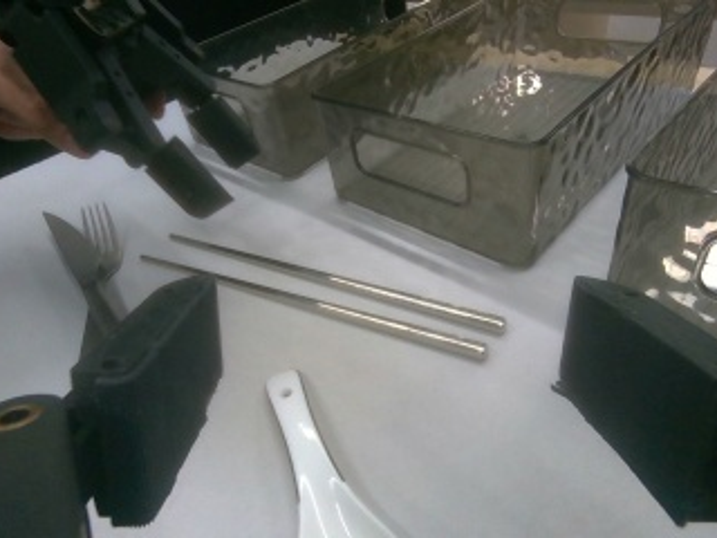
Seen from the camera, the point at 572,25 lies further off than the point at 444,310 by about 0.166 m.
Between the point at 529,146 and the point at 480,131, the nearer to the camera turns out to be the point at 529,146.
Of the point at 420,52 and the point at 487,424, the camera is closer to the point at 487,424.
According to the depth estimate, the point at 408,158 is 0.280 m from the camera.
